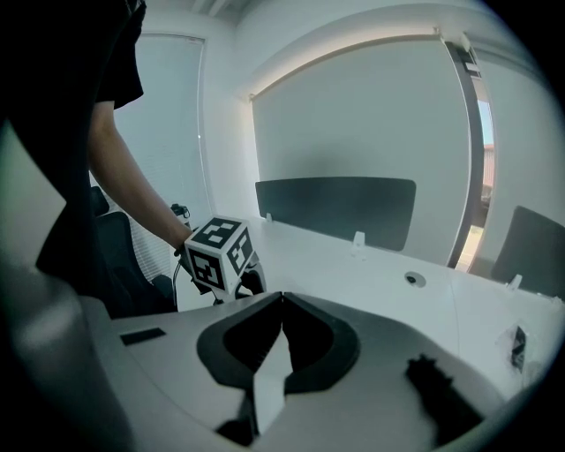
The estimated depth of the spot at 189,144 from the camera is 28.3in.
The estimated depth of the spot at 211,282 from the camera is 6.4in.
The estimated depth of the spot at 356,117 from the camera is 16.9in.
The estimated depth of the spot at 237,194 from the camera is 39.0in.
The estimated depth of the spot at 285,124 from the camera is 26.9in.
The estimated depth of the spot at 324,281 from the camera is 13.2in.
